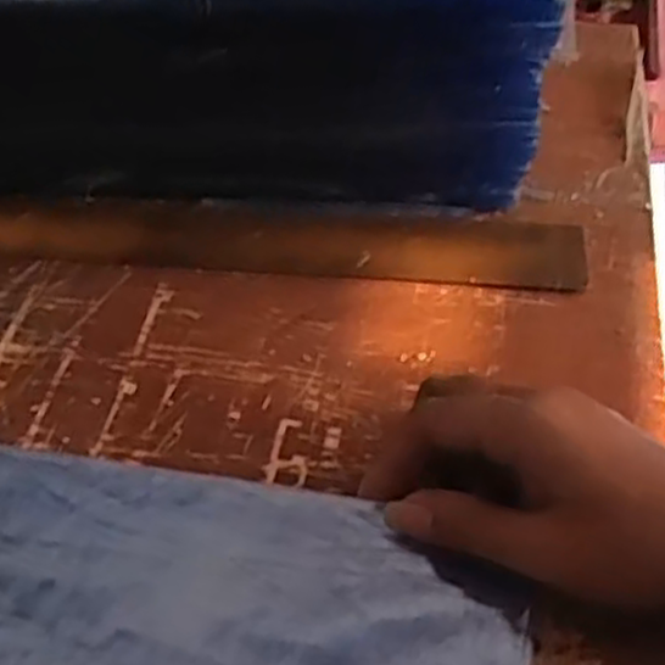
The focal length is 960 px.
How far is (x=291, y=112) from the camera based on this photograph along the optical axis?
0.511 m

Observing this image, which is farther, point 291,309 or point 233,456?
point 291,309

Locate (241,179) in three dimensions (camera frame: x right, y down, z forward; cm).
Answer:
(-5.2, -8.8, 54.9)

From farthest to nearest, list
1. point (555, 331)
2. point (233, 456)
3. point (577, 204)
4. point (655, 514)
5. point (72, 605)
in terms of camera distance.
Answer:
point (577, 204) > point (555, 331) > point (233, 456) > point (72, 605) > point (655, 514)

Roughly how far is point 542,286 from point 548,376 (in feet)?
0.186

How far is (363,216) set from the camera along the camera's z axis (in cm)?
55.0

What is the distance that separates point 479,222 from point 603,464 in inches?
8.44

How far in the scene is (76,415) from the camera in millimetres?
466

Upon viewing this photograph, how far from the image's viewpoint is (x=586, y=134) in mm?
589

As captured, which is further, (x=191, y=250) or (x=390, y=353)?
(x=191, y=250)

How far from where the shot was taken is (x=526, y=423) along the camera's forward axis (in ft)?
1.225

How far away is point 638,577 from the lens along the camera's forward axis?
0.355 metres

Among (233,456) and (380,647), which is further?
(233,456)

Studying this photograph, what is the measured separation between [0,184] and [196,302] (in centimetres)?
16.4

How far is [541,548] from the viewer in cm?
36.5

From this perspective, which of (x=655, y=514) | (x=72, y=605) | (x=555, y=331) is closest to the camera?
(x=655, y=514)

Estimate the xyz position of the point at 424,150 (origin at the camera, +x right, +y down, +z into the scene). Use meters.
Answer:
(0.050, -0.099, 0.523)

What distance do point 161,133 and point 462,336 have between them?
200mm

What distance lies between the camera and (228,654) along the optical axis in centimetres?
37.2

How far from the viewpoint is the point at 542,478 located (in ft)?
1.211

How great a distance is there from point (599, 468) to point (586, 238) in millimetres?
212

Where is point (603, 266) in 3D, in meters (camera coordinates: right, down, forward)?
(0.145, -0.036, 0.520)

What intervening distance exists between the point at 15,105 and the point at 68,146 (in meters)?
0.037
